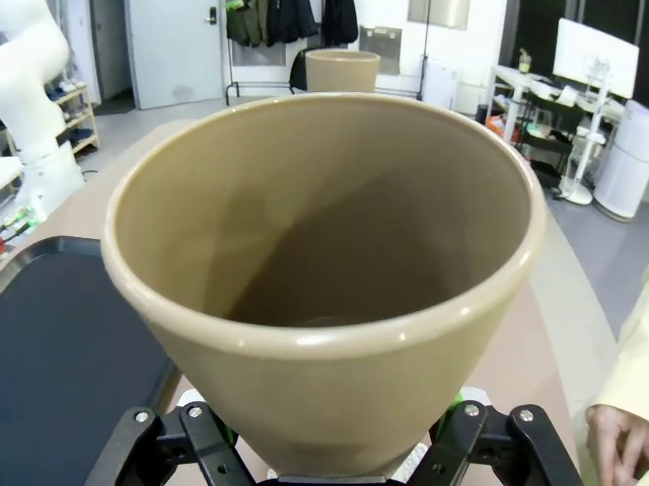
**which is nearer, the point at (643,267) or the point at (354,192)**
point at (354,192)

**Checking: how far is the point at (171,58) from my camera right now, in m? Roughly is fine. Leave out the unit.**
3.3

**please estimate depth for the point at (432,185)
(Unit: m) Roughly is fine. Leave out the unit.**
0.1

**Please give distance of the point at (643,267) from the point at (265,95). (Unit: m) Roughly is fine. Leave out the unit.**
3.8

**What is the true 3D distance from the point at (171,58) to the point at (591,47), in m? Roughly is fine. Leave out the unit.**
3.9

